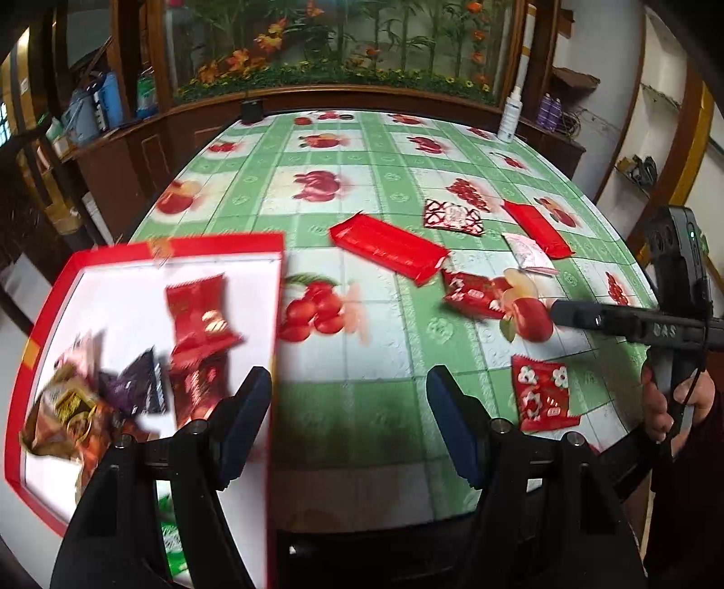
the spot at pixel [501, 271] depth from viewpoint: 10.2in.
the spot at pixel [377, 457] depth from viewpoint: 5.9in.
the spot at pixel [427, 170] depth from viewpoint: 15.5in.
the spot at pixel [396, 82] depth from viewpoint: 42.1in.
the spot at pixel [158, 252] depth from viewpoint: 8.2in.
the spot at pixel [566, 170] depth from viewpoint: 47.9in.
